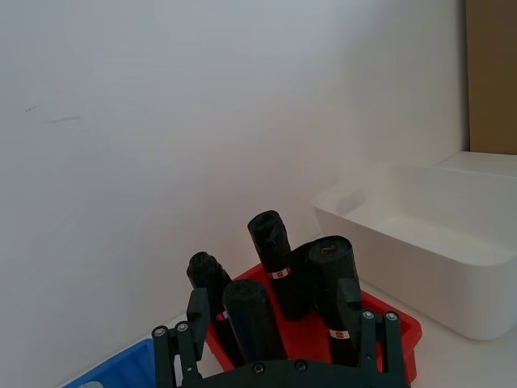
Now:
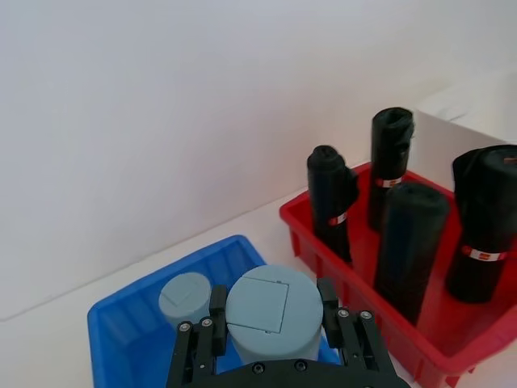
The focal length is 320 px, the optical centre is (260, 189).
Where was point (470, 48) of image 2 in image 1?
[368, 143]
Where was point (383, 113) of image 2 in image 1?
[256, 218]
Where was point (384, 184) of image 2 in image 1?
[273, 276]
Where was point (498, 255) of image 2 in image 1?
[347, 332]
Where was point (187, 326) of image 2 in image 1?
on the gripper
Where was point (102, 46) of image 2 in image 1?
[30, 196]
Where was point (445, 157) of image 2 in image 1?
hidden
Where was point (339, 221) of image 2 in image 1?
[225, 316]
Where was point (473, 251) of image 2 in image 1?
[330, 331]
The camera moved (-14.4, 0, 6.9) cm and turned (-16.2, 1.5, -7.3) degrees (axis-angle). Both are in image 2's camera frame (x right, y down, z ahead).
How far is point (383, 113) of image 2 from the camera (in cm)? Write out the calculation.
Match in image 1: (256, 218)
Lens distortion: small
Corrected for the turn = (256, 218) rotated by (16.2, -1.5, 7.3) degrees = (250, 126)
Disparity in x = 250 − 383 = -133 px
Pixels from centre = 250 − 260 = -10 px
Depth = (focal length × move right − pixels from centre × move ahead) / disparity = (320 × (-14.4) − (-10) × 6.9) / (-133) = (-4608 − (-69)) / (-133) = -4539 / (-133) = 34.1 cm
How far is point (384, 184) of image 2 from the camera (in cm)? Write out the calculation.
Match in image 1: (273, 276)
Lens distortion: small
Corrected for the turn = (273, 276) rotated by (16.2, -1.5, 7.3) degrees = (259, 184)
Disparity in x = 259 − 384 = -125 px
Pixels from centre = 259 − 260 = -1 px
Depth = (focal length × move right − pixels from centre × move ahead) / disparity = (320 × (-14.4) − (-1) × 6.9) / (-125) = (-4608 − (-6.9)) / (-125) = -4601.1 / (-125) = 36.8 cm
